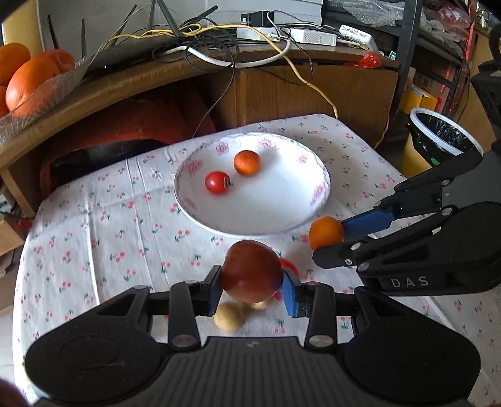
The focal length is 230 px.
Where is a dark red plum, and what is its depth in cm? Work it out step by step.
Pixel: (250, 270)
Edges: (243, 303), (262, 243)
Size in the image = sqrt((262 - 243)**2 + (303 - 243)**2) = 63 px
True size ~ 4.0 cm
Distance from the camera = focal length * true size / size in the image = 230 * 4.0 / 63 = 14.6 cm
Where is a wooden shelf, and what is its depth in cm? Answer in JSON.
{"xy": [125, 84], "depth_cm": 22.7}
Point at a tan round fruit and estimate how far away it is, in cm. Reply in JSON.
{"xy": [228, 316], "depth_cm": 17.6}
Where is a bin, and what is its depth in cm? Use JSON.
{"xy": [438, 137], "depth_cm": 39.5}
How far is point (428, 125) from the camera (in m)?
0.533
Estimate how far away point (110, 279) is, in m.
0.207
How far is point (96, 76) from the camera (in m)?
0.280
